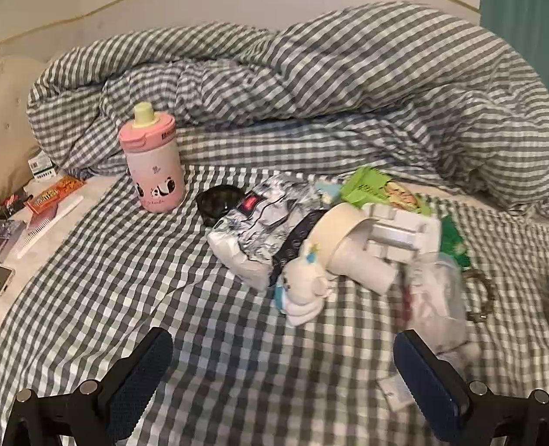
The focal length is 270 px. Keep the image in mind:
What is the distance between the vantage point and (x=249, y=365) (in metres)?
0.212

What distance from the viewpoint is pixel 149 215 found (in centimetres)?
39.3

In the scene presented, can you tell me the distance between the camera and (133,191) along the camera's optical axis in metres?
0.424

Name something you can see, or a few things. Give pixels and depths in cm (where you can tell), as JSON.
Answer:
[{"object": "comb", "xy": [46, 224]}, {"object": "key ring", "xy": [482, 296]}, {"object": "orange packet", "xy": [56, 194], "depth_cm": 44.5}, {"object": "pink bottle", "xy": [154, 161], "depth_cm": 34.0}, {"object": "bunched checked duvet", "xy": [336, 79], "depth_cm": 33.7}, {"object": "clear plastic bag", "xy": [436, 305]}]

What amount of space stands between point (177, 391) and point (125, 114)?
0.487 m

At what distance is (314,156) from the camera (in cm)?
43.0

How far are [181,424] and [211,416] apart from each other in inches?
1.06

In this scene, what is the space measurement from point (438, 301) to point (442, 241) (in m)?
0.091

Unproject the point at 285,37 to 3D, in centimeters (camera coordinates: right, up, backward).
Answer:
(1.4, 26.9, -31.8)

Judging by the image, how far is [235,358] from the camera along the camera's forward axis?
0.709 ft

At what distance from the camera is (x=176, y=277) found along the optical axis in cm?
28.5

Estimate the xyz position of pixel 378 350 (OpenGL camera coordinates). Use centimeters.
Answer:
(9.7, -11.7, -21.5)

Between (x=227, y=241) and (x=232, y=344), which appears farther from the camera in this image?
(x=227, y=241)

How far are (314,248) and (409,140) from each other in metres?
0.320

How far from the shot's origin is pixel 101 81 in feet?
1.313

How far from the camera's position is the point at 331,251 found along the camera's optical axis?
241mm

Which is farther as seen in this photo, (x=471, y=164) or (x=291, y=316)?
(x=471, y=164)
